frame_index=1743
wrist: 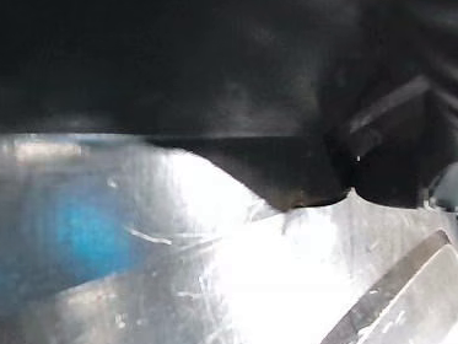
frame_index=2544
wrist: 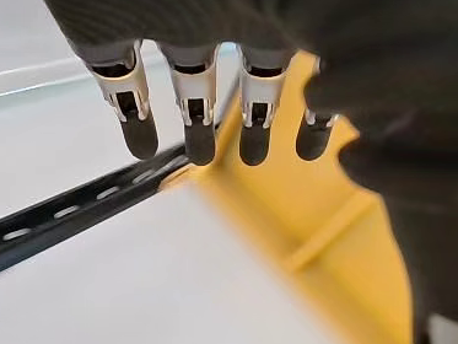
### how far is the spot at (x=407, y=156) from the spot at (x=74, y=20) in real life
That's roughly 0.076 m.

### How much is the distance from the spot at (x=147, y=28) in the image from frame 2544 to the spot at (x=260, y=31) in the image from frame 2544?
Best guess: 0.025 m.

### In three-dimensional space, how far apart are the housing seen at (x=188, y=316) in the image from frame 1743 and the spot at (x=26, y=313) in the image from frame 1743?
They're about 0.034 m apart.

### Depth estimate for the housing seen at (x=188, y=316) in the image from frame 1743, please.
The camera is 0.081 m from the housing seen at (x=188, y=316) in the image from frame 1743.

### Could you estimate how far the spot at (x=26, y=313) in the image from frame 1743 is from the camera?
0.061 m or so.

